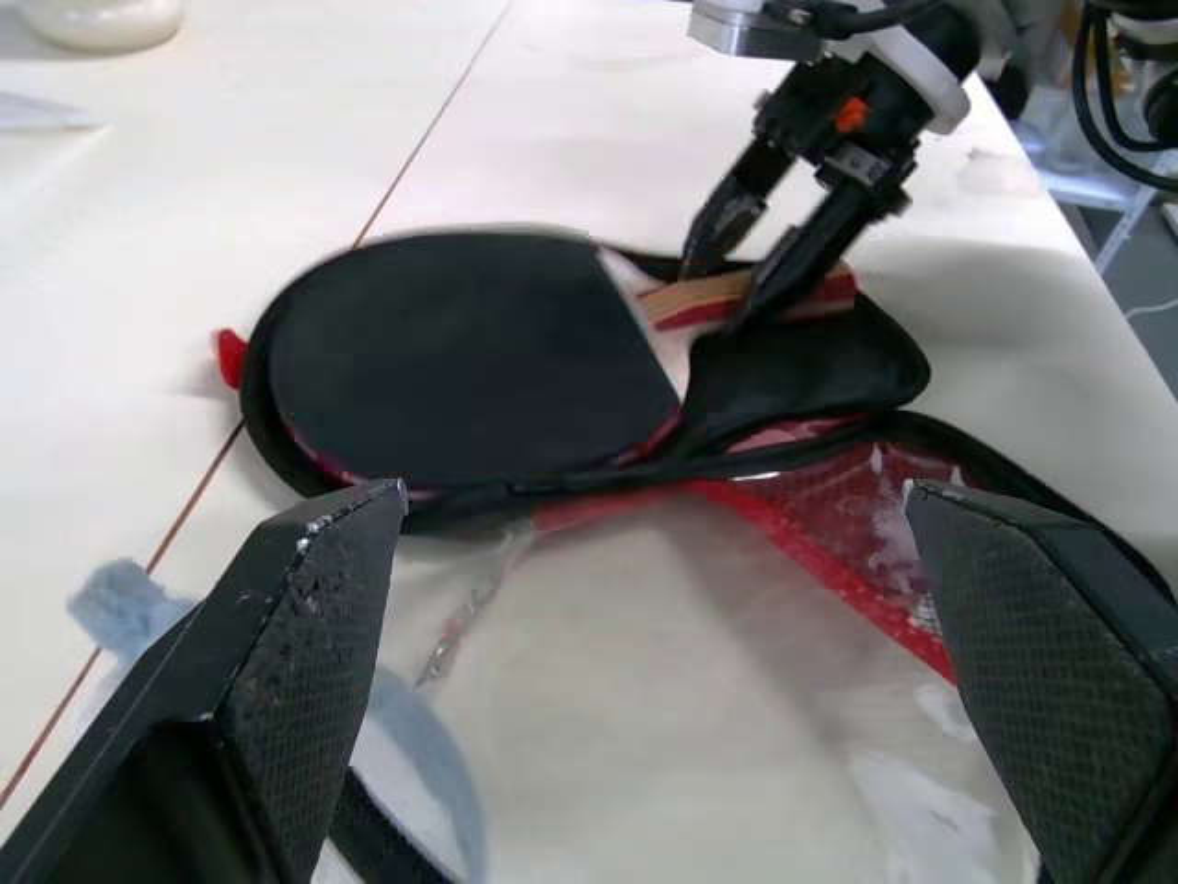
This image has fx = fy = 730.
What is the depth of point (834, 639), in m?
0.23
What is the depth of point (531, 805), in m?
0.19
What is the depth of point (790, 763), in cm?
20.6
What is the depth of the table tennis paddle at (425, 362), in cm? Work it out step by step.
Physical size: about 17.8 cm
Edge pixels: (243, 362), (687, 362)
Size in pixels = 687 - 243 = 444 px
Distance = focal length * physical size / size in pixels = 730 * 17.8 / 444 = 29.3 cm
